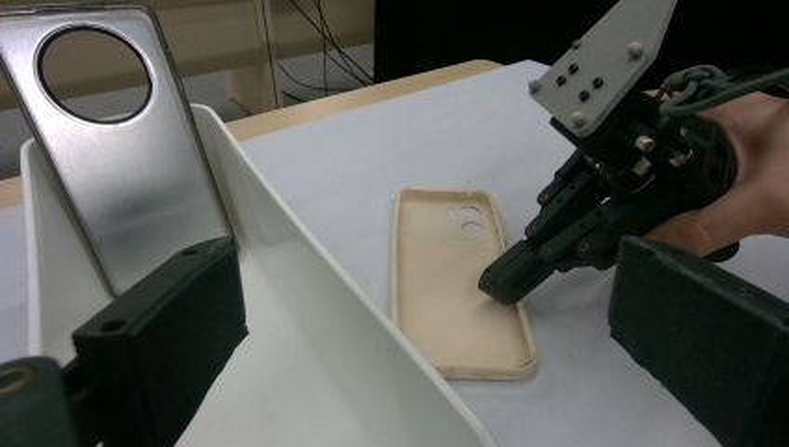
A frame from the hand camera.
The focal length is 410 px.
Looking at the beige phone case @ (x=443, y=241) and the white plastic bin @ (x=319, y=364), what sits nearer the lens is the white plastic bin.
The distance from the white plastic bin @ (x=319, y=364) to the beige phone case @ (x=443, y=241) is 13.9 cm.
